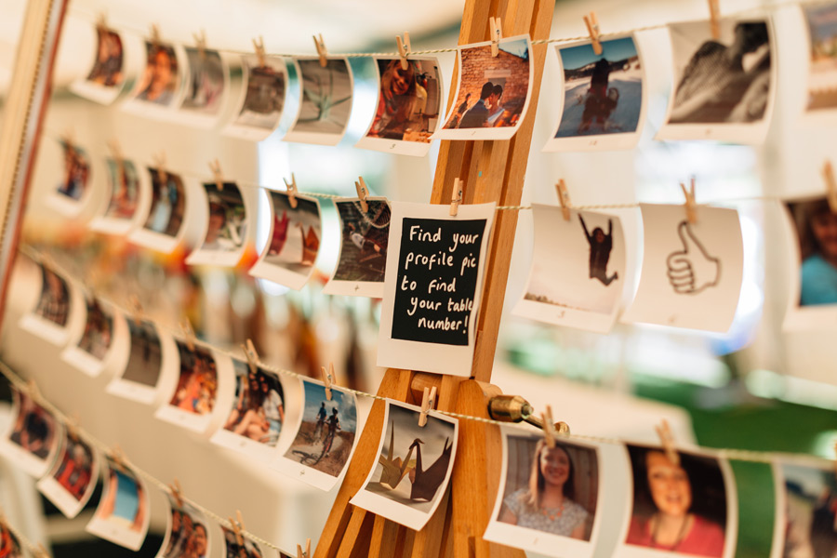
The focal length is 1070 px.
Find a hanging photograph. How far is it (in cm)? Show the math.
Position in the image: (433, 287)
Edges: (420, 369), (446, 205)
Apparent size = √((446 − 420)² + (369 − 205)²) = 166 px
Physical size ≈ 14.1 cm
Depth = focal length × physical size / apparent size = 1070 × 14.1 / 166 = 90.9 cm
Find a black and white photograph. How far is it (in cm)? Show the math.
Position in the image: (410, 466)
Edges: (391, 520), (430, 411)
Apparent size = √((430 − 391)² + (520 − 411)²) = 116 px
Physical size ≈ 9.7 cm
Depth = focal length × physical size / apparent size = 1070 × 9.7 / 116 = 89.5 cm
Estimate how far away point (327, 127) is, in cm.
99.8
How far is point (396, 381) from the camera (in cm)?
94.4
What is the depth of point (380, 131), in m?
0.949
